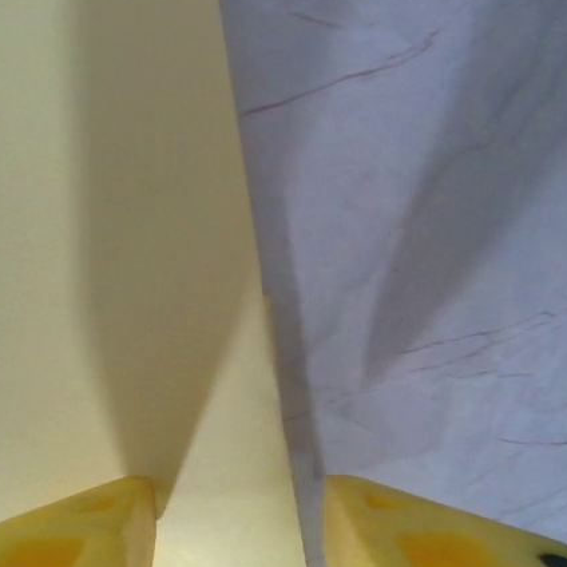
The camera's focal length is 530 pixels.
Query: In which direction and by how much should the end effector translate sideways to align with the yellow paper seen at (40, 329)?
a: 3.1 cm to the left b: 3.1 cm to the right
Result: a
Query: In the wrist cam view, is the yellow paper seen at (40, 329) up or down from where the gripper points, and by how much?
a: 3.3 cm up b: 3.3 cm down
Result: a
